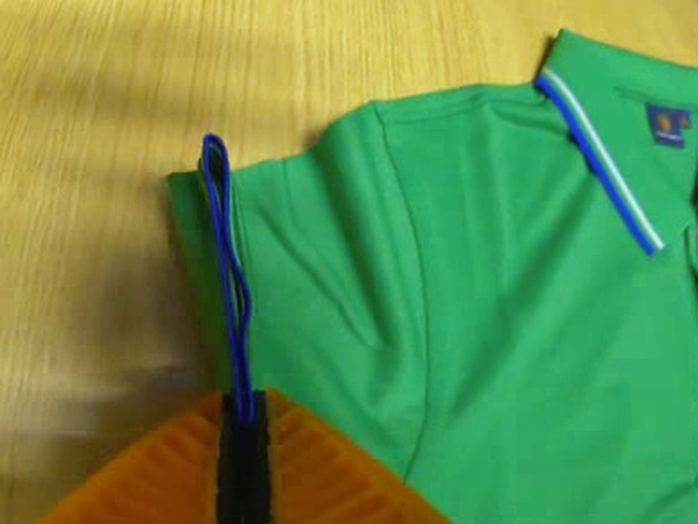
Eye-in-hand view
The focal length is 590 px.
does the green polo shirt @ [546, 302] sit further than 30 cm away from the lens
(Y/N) N
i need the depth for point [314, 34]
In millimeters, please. roughly 210 mm
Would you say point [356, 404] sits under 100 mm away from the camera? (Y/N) N
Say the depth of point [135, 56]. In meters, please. roughly 0.181 m
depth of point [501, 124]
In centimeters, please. roughly 22.7 cm
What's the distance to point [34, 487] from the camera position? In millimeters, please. roughly 138 mm
